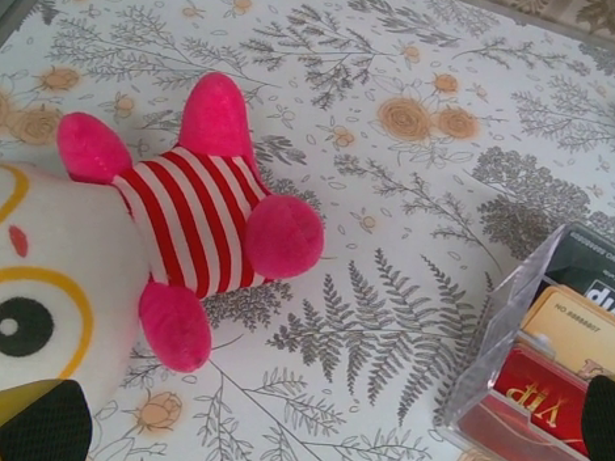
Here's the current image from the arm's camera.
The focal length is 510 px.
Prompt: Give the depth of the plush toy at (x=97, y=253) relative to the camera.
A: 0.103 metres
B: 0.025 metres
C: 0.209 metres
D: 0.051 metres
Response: C

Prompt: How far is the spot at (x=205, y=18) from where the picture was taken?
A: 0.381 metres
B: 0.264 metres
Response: A

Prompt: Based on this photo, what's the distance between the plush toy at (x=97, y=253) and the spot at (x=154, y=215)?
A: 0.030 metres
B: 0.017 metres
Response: A

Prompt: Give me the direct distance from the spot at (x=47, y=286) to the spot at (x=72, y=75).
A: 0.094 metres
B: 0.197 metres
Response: B

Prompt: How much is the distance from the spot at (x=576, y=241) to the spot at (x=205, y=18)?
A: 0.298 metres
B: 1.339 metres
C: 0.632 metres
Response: A

